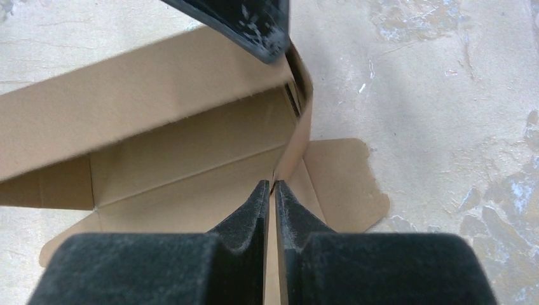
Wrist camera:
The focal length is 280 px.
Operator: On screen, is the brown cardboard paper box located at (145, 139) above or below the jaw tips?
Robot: Above
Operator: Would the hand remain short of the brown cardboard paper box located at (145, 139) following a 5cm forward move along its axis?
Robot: Yes
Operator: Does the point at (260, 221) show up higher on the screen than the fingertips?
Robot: No
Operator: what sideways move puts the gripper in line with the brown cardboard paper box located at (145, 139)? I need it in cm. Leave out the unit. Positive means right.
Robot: -10.8
